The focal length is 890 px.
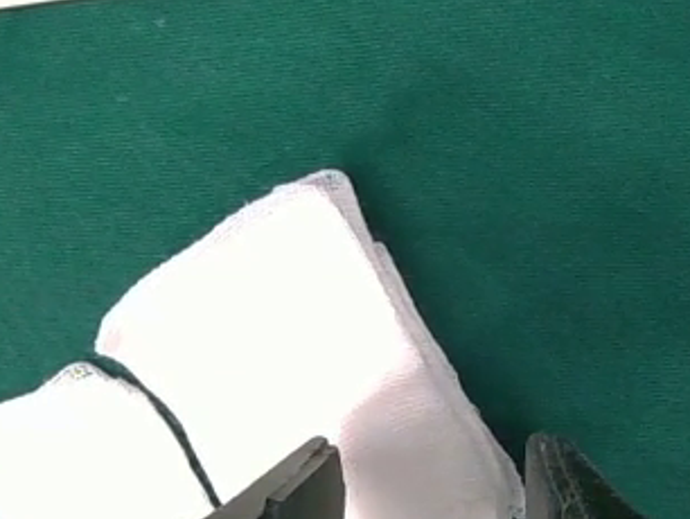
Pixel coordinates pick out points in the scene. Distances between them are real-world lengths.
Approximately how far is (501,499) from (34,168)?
102 mm

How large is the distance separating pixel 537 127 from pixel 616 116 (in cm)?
1.3

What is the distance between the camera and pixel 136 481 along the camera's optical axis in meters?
0.180

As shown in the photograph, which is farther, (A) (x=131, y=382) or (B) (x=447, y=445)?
(A) (x=131, y=382)

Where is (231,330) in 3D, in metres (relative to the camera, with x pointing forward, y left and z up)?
(0.159, 0.020, -0.013)

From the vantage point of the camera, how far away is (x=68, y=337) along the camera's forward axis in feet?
0.578

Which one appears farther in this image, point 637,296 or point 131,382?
point 131,382

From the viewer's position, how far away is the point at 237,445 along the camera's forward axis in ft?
0.553

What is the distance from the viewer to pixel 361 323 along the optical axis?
0.151m

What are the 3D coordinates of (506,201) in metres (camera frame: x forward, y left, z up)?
(0.146, -0.027, 0.009)

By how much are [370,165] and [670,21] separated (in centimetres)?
5.3

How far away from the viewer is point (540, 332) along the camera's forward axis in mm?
150

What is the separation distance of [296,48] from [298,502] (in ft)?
0.242

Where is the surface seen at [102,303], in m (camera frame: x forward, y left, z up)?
(0.172, 0.044, -0.009)

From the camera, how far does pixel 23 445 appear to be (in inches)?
7.24

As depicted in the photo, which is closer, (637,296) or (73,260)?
(637,296)

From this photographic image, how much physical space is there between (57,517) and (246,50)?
4.07 inches

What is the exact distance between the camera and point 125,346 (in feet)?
0.552

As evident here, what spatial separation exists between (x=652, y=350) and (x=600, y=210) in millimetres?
26

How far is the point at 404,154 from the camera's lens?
0.148 m

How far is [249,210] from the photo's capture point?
0.153m
